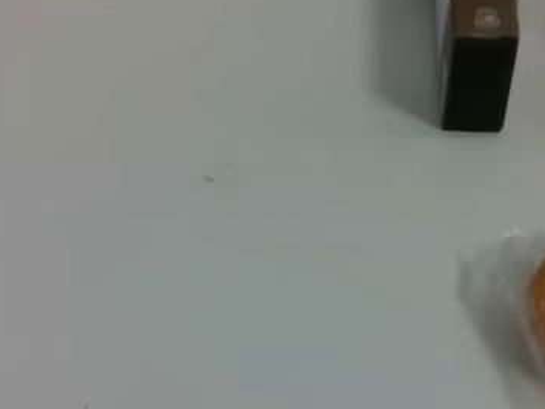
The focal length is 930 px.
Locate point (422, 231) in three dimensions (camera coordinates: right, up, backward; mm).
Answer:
(79, -14, -487)

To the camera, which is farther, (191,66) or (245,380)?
(191,66)

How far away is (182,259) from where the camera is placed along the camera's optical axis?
0.474 metres

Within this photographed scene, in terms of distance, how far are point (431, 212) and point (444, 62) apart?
93mm

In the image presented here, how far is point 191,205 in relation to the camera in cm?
50.0

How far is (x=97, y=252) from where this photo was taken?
1.566 ft

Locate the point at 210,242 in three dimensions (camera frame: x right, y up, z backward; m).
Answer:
(-0.032, -0.019, -0.482)

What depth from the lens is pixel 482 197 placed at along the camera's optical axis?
1.653ft

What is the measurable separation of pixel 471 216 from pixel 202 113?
16.8 cm

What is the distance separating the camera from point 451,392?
41.8 cm

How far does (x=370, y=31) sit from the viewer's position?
60.4 cm

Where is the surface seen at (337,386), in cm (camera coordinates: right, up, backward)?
(3.0, -8.3, -42.2)

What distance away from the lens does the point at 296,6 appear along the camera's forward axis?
61.9cm

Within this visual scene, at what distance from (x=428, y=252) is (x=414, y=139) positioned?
86 mm

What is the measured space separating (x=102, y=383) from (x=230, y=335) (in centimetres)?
6.2

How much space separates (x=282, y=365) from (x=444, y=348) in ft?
0.254

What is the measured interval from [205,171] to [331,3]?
172mm

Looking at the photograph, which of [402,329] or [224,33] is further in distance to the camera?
[224,33]

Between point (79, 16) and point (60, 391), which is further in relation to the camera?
point (79, 16)

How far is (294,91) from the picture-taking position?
563mm

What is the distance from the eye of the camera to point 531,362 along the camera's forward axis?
42.9cm
